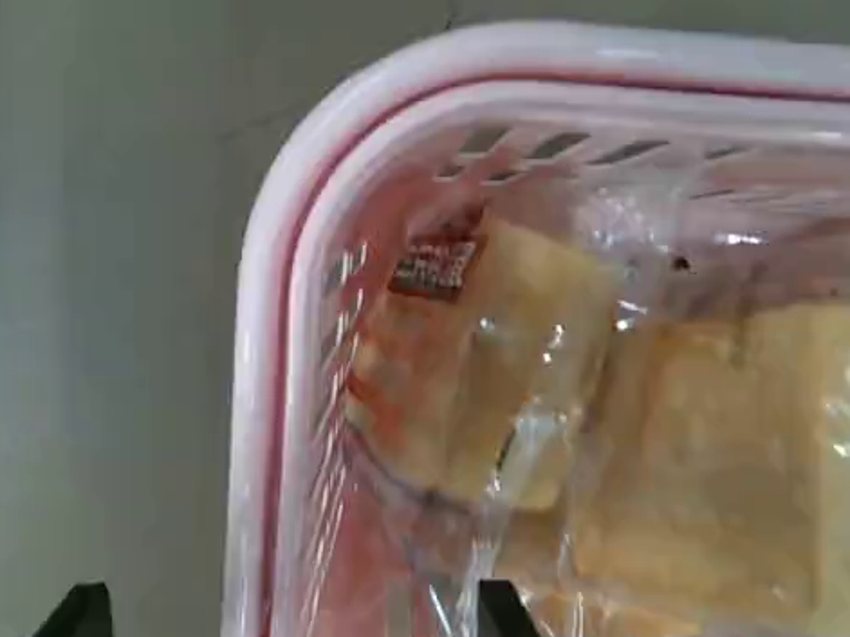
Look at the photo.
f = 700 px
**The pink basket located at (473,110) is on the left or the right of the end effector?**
right

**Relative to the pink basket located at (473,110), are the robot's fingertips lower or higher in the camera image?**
lower

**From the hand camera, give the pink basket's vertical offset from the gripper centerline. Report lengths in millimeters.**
up: 99 mm

